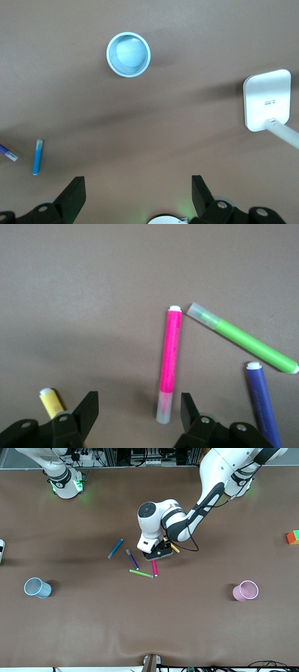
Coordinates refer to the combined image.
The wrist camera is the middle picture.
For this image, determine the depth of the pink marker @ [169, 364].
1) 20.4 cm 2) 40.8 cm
1)

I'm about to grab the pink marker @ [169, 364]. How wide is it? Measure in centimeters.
1.6 cm.

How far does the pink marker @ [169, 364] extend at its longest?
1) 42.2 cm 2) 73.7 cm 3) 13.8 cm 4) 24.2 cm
3)

